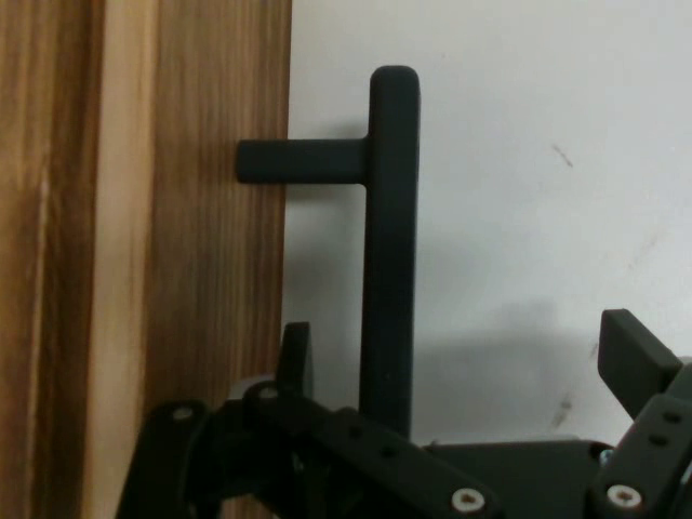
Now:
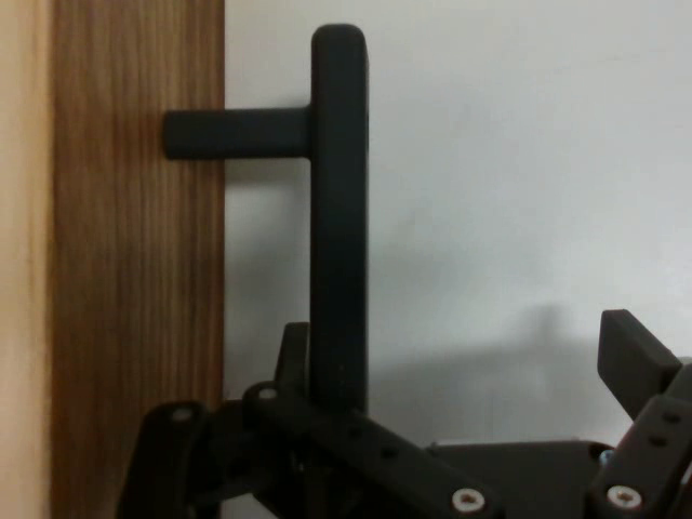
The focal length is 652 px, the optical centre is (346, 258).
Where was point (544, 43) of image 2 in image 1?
out of view
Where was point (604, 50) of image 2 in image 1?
out of view
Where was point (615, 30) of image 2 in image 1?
out of view
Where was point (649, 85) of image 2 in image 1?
out of view
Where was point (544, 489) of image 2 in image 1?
on the gripper
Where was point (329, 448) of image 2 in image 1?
on the gripper
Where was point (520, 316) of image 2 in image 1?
out of view
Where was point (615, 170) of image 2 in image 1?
out of view
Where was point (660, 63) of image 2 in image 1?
out of view
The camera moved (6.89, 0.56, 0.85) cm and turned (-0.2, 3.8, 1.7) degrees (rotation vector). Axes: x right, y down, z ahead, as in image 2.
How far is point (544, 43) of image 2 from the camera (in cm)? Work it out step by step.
Match in image 1: out of view, so can't triangulate
Estimated depth ≈ 22.3 cm
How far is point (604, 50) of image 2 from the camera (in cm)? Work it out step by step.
Match in image 1: out of view, so can't triangulate
Estimated depth ≈ 22.0 cm
